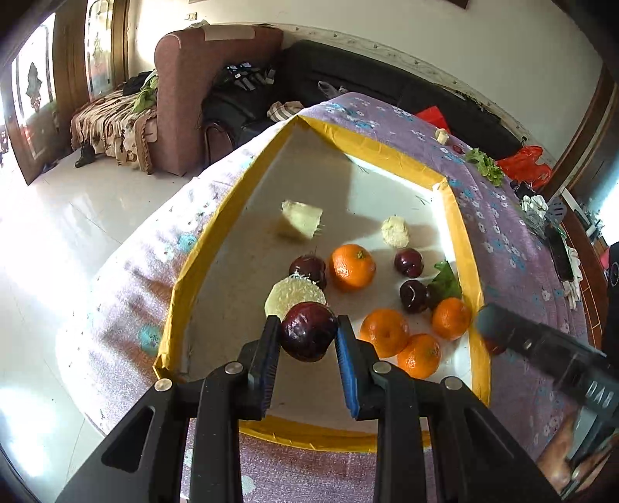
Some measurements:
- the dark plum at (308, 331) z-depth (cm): 10
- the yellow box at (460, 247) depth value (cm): 22
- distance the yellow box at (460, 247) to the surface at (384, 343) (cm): 16
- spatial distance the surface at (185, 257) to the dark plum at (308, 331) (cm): 12
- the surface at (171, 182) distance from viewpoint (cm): 124
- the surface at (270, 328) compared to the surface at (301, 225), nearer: surface at (270, 328)
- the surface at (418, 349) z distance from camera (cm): 15
